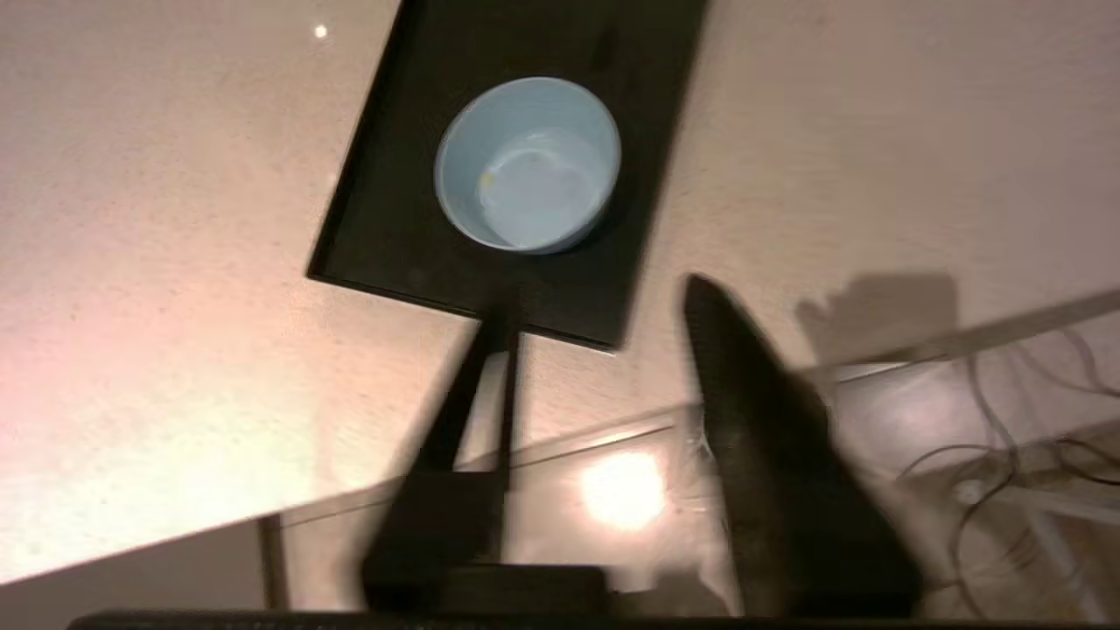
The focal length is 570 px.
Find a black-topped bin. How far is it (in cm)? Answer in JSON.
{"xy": [468, 45], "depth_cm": 46.4}
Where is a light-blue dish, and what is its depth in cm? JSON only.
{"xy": [530, 154], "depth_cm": 42.5}
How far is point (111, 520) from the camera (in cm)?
44.7
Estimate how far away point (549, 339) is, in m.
0.396
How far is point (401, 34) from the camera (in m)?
0.476
